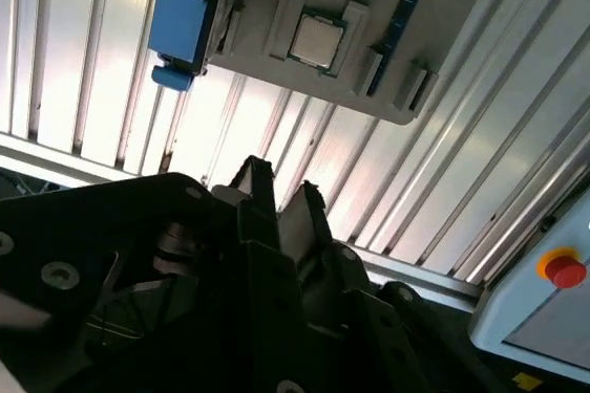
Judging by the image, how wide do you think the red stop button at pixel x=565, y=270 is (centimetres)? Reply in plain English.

The physical width of the red stop button at pixel x=565, y=270 comes out to 3.0 cm.

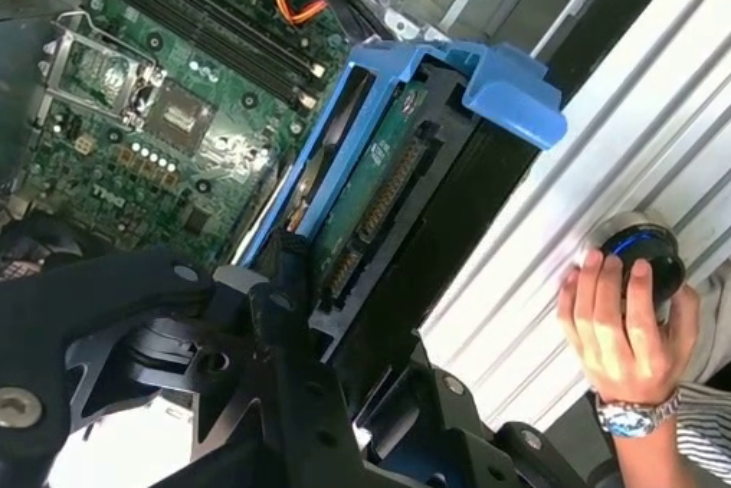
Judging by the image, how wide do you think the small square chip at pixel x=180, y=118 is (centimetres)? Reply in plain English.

The physical width of the small square chip at pixel x=180, y=118 comes out to 4.0 cm.

